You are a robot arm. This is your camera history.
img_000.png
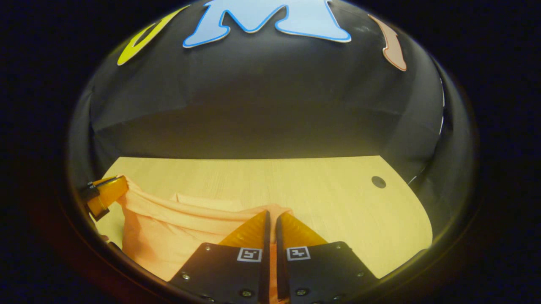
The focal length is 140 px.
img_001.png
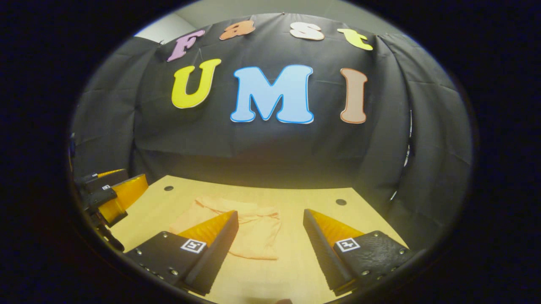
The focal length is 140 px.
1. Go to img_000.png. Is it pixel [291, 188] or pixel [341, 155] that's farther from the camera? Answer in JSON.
{"result": "pixel [341, 155]"}
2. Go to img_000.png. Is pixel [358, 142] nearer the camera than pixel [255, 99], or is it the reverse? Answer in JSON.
{"result": "pixel [255, 99]"}
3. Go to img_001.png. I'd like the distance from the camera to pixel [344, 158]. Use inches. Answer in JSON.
{"result_in": 23.2}
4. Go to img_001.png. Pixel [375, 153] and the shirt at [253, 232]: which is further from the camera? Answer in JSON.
{"result": "pixel [375, 153]"}
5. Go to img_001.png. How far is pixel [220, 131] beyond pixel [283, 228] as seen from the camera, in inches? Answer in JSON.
{"result_in": 7.0}
